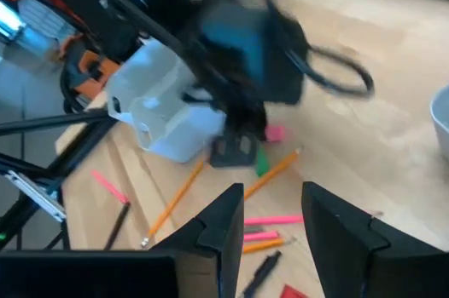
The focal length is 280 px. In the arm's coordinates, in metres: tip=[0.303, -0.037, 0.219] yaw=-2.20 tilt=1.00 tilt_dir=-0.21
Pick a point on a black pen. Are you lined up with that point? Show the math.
Black pen: at (265, 268)
Spot straight below the gripper: (376, 260)
Offset right in the image ≈ -0.121 m
Offset up in the image ≈ -0.002 m
Image right, in the arm's axes = (cos(yaw), sin(yaw)) = (cos(-2.20), sin(-2.20)) = (-0.589, -0.808)
Image up, in the arm's axes = (-sin(yaw), cos(yaw)) = (0.808, -0.589)
Move = offset right × image right + offset up × image up = -0.121 × (-0.589, -0.808) + (-0.002) × (0.808, -0.589) = (0.070, 0.099) m
New position = tip + move = (0.303, -0.037) + (0.070, 0.099) = (0.373, 0.062) m
Distance to move = √(0.070² + 0.099²) = 0.121 m
Lined up (within 0.02 m)? 0.121 ≥ 0.02, so no
